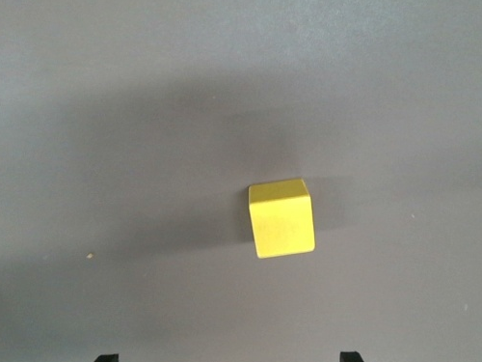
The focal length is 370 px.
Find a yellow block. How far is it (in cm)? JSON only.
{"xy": [279, 205], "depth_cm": 29.6}
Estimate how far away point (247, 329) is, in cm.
40.6
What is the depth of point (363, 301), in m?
0.391
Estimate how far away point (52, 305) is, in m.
0.394
